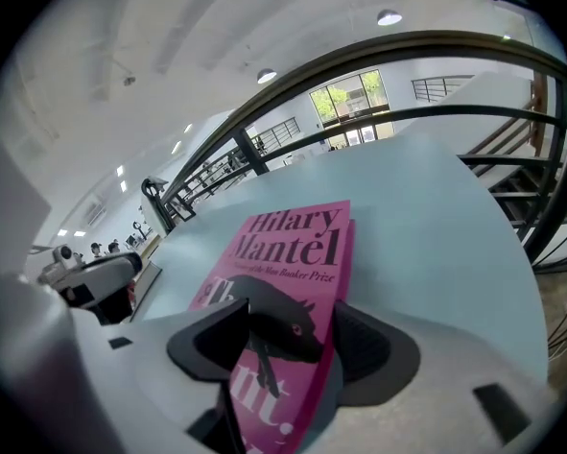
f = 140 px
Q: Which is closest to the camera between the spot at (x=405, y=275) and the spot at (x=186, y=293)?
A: The spot at (x=405, y=275).
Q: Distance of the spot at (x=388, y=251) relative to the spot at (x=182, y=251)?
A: 535 mm.
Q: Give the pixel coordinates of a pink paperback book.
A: (x=296, y=247)
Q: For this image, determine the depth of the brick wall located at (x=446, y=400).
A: No brick wall in view.
